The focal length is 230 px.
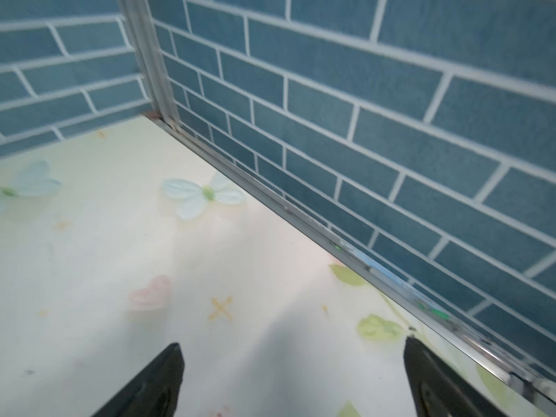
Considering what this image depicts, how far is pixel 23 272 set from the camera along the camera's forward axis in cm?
23.2

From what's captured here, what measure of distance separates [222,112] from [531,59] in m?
0.347

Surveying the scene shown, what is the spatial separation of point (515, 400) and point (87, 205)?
1.539 ft

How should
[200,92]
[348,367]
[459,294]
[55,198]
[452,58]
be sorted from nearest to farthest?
[452,58] → [348,367] → [459,294] → [55,198] → [200,92]

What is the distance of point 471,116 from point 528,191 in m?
0.065

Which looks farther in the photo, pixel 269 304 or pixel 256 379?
pixel 269 304

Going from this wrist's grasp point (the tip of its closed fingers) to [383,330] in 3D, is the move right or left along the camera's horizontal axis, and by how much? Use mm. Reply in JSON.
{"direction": "right", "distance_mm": 91}

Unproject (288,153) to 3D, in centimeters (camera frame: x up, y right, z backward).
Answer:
(7.0, 1.6, -32.2)

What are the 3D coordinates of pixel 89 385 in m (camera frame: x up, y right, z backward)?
(-0.122, -0.139, -0.174)

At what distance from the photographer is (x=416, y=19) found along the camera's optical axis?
6.38 inches

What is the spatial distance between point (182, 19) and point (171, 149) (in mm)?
171

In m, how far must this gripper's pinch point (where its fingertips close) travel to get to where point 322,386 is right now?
0.119

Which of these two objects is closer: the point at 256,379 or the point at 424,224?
the point at 256,379

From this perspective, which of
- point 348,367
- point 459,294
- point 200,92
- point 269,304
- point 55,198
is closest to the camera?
point 348,367

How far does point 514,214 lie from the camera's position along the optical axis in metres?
0.176

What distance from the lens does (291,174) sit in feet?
1.116

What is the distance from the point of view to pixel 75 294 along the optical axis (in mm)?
219

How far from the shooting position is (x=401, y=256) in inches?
10.83

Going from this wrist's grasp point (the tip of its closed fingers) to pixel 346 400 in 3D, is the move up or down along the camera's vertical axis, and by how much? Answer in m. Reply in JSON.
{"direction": "down", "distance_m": 0.084}

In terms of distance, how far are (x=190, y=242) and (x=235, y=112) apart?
198mm

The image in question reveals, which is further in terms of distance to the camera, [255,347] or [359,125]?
[359,125]

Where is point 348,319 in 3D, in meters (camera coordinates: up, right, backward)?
(-0.098, 0.067, -0.217)

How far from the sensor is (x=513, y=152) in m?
0.159

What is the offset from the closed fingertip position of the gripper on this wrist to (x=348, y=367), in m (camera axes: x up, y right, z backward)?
(-0.070, 0.051, -0.097)

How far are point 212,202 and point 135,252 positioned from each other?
10.2 centimetres

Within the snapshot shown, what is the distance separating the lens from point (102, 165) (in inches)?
13.90

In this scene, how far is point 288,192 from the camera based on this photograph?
1.194 ft
